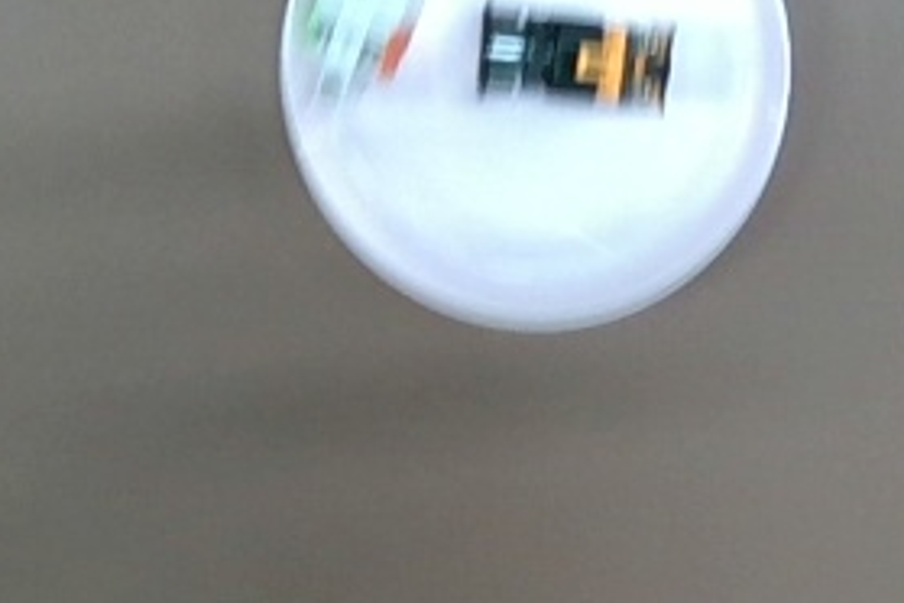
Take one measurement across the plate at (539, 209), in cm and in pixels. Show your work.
Physical size ≈ 18.4 cm
Edge pixels: (283, 64), (788, 64)
Apparent size = 788 - 283 = 505 px
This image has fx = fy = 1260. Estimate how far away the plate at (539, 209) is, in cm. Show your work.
Depth = focal length × physical size / apparent size = 1260 × 18.4 / 505 = 45.9 cm
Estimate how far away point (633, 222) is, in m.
0.481
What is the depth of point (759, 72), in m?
0.461
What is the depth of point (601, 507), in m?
0.521
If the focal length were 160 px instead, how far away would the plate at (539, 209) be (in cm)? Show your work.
Depth = focal length × physical size / apparent size = 160 × 18.4 / 505 = 5.8 cm
